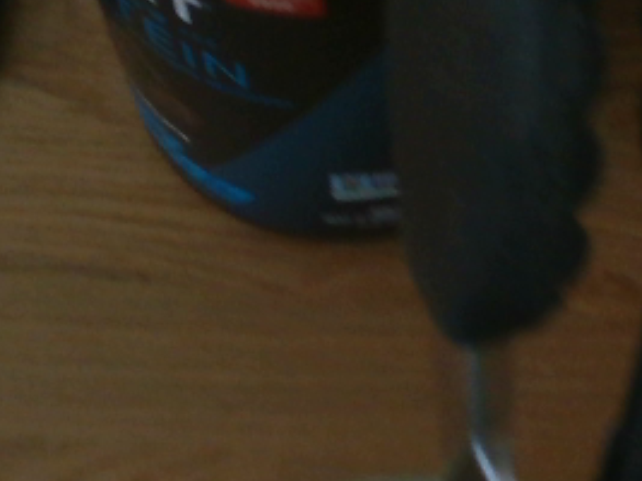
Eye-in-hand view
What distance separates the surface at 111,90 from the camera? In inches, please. Around 17.8 inches.
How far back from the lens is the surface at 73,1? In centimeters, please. About 46.2 centimeters.
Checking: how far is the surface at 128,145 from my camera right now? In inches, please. 17.5 inches or so.
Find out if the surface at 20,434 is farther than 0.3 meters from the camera Yes
